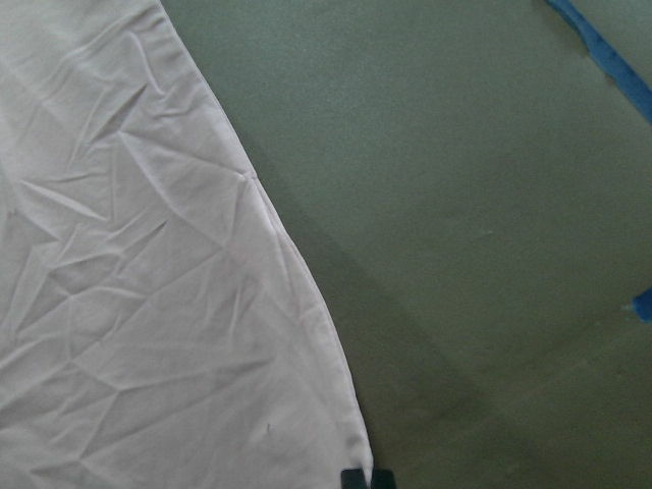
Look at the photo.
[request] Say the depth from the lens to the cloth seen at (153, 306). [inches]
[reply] 8.4 in
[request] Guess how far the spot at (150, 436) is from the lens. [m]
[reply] 0.199 m
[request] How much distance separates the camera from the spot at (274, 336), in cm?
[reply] 20.1 cm
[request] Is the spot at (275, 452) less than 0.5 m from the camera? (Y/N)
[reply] Y
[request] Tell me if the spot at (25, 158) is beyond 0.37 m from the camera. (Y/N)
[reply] N
